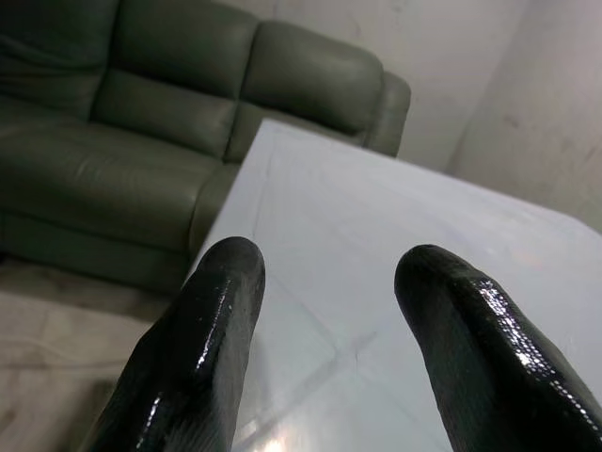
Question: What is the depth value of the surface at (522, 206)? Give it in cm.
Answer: 81.2

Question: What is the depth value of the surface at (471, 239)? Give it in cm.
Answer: 50.7

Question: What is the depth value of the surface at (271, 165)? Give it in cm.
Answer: 51.0

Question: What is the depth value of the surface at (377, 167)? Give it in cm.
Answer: 72.4

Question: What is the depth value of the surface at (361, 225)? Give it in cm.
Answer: 41.8

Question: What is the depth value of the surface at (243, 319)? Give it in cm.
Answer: 7.6

